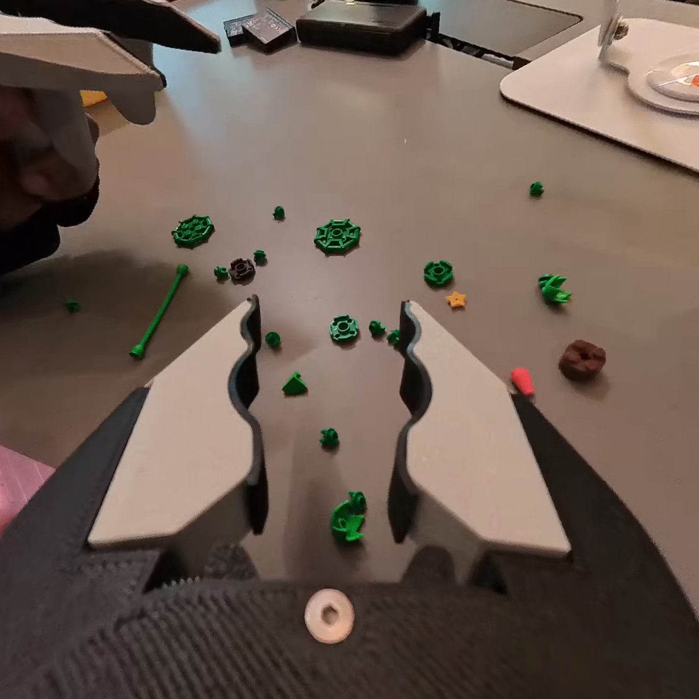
Prompt: Give the depth of pixel (x=382, y=303) relative to the camera. Answer in mm. Reply in plain English.
Response: Seen from the camera, pixel (x=382, y=303) lies at a depth of 223 mm.

Prompt: how far away is pixel (x=226, y=55) from the camera in this shot
Answer in mm. Reply in plain English.
Response: Relative to the camera, pixel (x=226, y=55) sits at a depth of 444 mm.

Prompt: What is the depth value of pixel (x=663, y=345) in mm? Reply in plain English.
Response: By my estimate, pixel (x=663, y=345) is 190 mm from the camera.

Prompt: Compare the depth of pixel (x=39, y=232) and pixel (x=261, y=363). Which is farther? Reply in plain English.
Response: Of the pair pixel (x=39, y=232) and pixel (x=261, y=363), the one farther out is pixel (x=39, y=232).

Prompt: how far away is pixel (x=211, y=320) from the camera in this shot
Answer in mm. Reply in plain English.
Response: The camera is separated from pixel (x=211, y=320) by 230 mm.

Prompt: What is the distance between the camera and pixel (x=8, y=170) in mm? Reply in plain English.
Response: The distance between the lens and pixel (x=8, y=170) is 201 mm.

